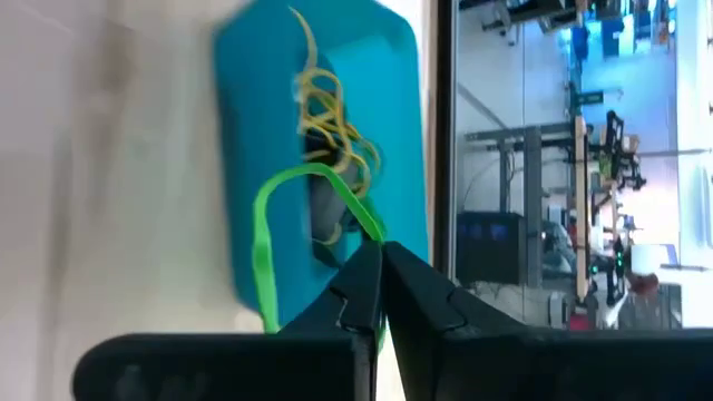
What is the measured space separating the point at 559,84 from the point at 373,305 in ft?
18.731

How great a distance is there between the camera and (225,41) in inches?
7.50

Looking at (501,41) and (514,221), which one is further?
(501,41)

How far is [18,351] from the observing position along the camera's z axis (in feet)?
0.433

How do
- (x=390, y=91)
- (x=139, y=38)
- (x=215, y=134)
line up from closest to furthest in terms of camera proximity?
(x=139, y=38) < (x=215, y=134) < (x=390, y=91)

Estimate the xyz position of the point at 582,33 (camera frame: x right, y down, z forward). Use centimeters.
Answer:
(271.2, -196.1, 428.8)

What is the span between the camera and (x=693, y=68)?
377.0 centimetres

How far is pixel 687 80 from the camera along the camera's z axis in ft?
12.401

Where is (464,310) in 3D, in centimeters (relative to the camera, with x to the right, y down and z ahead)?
(2.0, 2.1, 6.7)

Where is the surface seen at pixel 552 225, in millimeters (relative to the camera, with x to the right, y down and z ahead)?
(1536, 213, 2815)

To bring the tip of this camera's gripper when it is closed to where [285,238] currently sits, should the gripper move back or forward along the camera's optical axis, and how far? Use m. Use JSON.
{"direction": "forward", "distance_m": 0.058}

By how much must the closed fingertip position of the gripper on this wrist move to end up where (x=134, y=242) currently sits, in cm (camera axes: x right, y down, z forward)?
(-11.1, 0.2, 5.5)

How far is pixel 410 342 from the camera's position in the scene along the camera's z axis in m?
0.079

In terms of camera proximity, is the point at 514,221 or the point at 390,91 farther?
the point at 514,221

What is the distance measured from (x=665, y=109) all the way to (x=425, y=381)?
511.2 cm

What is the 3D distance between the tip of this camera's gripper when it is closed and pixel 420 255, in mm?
162

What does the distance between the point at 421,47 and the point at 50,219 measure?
379mm

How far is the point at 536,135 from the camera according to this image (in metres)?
2.794

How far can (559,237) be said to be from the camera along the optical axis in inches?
110.14

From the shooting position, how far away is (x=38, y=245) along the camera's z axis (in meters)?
0.137

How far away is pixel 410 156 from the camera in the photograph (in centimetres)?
25.9

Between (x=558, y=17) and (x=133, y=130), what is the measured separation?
15.180 ft

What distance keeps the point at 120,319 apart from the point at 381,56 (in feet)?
0.731

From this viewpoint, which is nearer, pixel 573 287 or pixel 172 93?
pixel 172 93

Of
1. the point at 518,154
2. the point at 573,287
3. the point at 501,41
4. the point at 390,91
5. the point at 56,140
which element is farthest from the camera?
the point at 501,41

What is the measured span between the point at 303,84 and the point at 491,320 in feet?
0.616

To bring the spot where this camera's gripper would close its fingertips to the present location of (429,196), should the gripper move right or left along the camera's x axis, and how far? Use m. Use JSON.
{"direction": "right", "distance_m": 0.075}
